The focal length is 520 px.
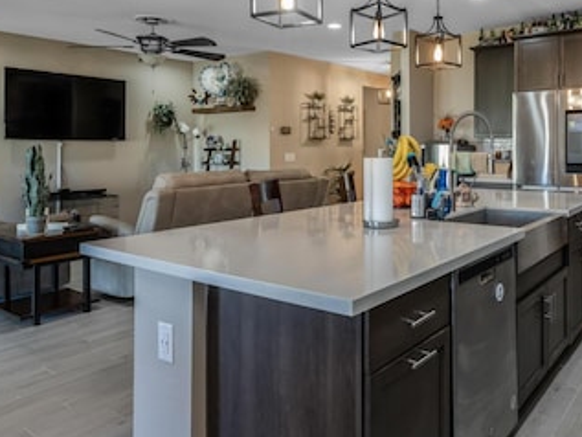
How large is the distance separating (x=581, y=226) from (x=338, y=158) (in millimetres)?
6270

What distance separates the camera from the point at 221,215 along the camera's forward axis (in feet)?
15.5

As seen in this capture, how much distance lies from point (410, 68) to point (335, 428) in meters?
5.25

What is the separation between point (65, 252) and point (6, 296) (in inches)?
21.6

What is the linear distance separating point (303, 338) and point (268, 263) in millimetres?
280

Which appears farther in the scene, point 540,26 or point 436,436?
point 540,26

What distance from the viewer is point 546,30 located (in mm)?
4807

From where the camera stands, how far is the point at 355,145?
362 inches

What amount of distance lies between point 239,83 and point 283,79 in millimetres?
652

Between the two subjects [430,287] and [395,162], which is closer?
[430,287]

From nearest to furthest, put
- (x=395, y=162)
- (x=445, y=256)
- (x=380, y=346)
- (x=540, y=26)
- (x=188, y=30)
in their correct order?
(x=380, y=346) < (x=445, y=256) < (x=395, y=162) < (x=540, y=26) < (x=188, y=30)

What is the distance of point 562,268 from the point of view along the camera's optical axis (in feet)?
8.52

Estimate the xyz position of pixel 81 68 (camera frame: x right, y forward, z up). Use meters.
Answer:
(-2.76, 7.49, 2.06)

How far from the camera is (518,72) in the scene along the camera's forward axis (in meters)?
4.94

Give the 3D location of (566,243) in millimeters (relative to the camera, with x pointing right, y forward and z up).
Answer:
(1476, 2607, -139)

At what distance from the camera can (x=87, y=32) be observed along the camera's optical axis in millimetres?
6688

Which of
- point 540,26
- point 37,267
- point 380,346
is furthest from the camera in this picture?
point 540,26

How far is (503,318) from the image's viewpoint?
1.94 m

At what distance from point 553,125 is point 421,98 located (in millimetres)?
1808

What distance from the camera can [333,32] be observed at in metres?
6.28

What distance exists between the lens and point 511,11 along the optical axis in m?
4.97

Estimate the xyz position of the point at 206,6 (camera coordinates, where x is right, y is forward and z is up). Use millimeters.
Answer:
(-831, 5319, 2166)

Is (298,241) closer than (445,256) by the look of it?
No
